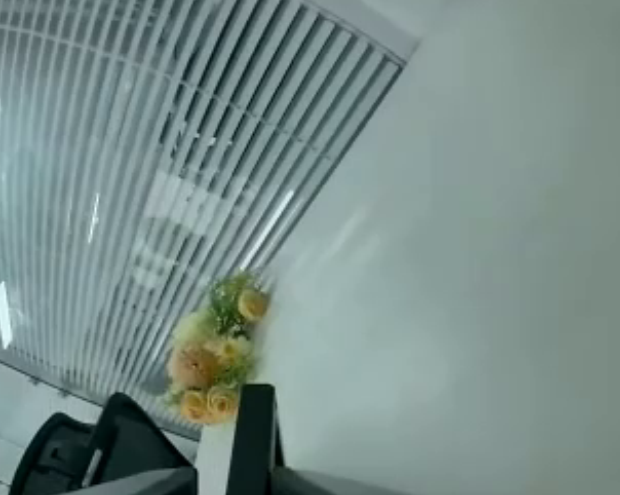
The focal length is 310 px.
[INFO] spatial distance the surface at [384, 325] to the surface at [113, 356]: 75.0 cm
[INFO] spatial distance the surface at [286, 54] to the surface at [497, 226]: 34.4 cm
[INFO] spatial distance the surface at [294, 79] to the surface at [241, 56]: 7.3 cm
